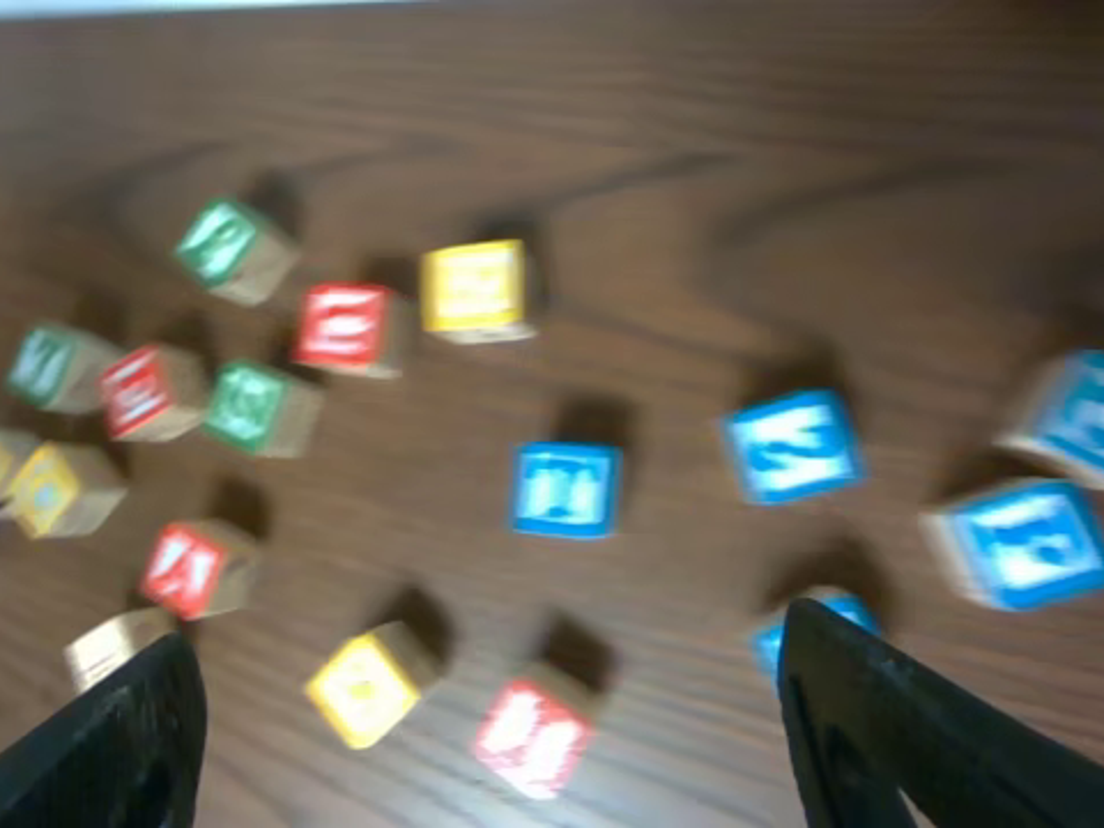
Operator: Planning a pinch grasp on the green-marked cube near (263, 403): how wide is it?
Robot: 0.040 m
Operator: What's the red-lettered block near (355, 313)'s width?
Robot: 0.043 m
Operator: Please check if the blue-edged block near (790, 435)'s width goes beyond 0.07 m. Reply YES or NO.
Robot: NO
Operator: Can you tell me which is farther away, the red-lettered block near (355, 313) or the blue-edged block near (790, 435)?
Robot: the red-lettered block
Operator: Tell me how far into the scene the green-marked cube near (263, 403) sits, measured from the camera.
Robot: 0.291 m
